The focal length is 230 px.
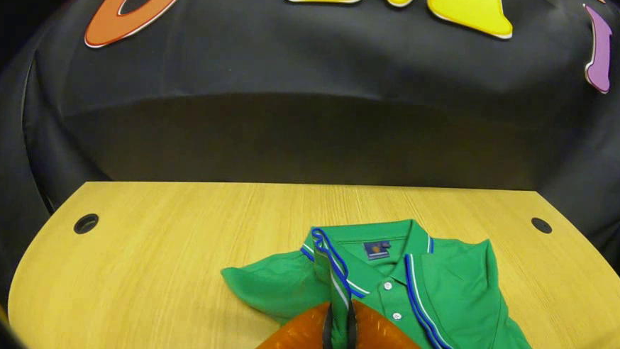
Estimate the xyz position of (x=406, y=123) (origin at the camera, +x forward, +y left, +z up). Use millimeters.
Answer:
(290, -132, 84)

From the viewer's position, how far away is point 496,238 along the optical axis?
0.229 m

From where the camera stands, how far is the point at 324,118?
287 millimetres

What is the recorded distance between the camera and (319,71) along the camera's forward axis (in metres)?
0.252

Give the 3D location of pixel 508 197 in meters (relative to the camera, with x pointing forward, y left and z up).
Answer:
(0.321, -0.392, -0.042)

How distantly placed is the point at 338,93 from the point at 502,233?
1.081ft

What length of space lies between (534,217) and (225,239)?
1.706 feet

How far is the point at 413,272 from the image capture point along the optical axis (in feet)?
0.580

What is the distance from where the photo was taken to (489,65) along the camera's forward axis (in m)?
0.227

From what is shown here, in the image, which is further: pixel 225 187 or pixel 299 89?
pixel 225 187

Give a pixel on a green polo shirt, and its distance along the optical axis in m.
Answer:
[458, 289], 0.157 m

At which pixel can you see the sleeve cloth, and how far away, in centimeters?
(262, 286), 17.6 centimeters

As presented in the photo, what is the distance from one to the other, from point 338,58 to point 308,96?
65 mm

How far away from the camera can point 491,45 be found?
207 millimetres

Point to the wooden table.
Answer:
(139, 274)

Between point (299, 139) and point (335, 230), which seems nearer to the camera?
point (335, 230)

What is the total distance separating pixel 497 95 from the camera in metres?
0.250

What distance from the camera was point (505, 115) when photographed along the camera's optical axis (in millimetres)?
263

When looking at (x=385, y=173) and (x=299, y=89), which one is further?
(x=385, y=173)

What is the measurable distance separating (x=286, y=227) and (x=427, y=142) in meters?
0.246
